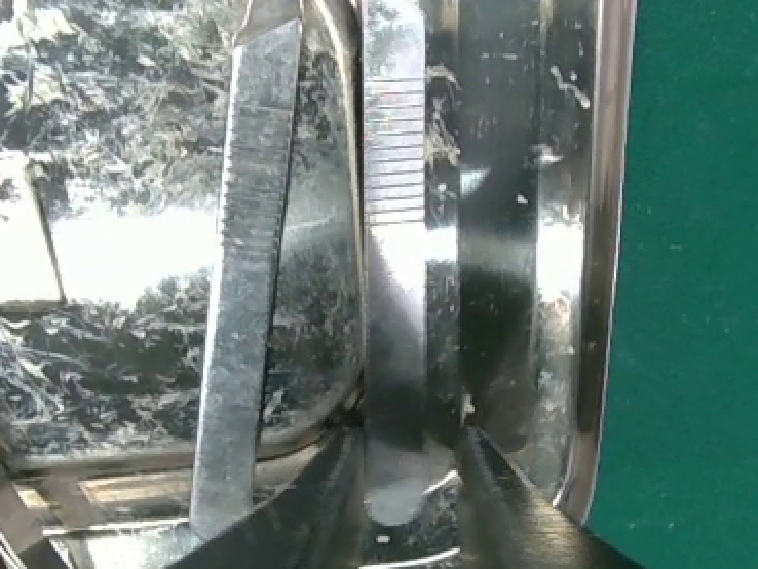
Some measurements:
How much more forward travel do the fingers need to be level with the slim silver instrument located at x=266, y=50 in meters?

0.025 meters

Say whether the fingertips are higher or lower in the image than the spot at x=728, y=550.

higher

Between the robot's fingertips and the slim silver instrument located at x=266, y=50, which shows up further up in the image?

the slim silver instrument located at x=266, y=50

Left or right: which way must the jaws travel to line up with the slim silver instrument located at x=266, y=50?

left

